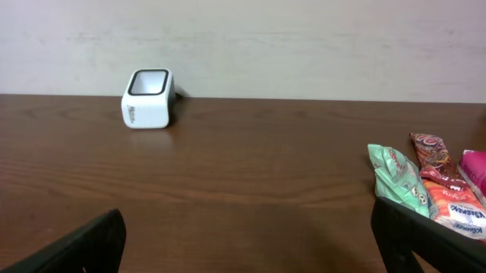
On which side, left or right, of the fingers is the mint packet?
Right
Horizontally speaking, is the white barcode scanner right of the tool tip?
No
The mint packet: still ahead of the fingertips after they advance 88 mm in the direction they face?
Yes
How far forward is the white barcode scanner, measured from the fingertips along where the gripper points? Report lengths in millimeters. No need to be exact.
370 mm
